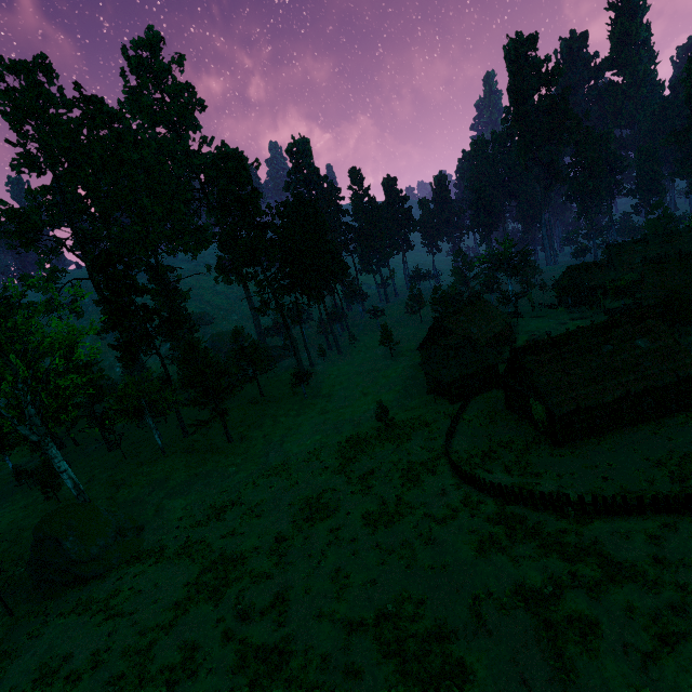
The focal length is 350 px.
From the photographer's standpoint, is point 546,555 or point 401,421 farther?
point 401,421

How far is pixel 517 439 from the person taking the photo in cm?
3109

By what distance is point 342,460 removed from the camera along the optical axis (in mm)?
34094

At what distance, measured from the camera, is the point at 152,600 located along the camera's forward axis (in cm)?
2306

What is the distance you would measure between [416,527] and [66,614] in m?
25.0

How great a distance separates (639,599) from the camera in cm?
1396

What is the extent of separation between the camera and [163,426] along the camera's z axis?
51.4 m

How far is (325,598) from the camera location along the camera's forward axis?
19.9 m

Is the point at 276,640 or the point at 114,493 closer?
the point at 276,640

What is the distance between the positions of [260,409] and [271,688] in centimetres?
3591

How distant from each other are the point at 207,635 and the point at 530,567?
17.9m

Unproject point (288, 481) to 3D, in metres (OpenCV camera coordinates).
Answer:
(-5.56, 13.04, 33.25)

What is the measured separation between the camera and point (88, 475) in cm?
4128

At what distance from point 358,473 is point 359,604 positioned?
1272 cm

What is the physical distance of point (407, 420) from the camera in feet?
124

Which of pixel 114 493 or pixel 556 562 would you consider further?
pixel 114 493

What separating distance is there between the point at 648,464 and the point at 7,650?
44830 mm

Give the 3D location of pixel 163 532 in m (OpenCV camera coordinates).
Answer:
(-16.23, 16.62, 30.83)

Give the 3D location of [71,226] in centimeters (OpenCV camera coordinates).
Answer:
(-4122, -1797, 5203)

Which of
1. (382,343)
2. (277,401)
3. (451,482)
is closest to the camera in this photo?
(451,482)

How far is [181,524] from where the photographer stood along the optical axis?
31203mm

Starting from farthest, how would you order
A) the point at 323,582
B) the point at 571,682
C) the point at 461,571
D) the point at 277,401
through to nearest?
the point at 277,401 → the point at 323,582 → the point at 461,571 → the point at 571,682

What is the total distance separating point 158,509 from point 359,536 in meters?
21.9
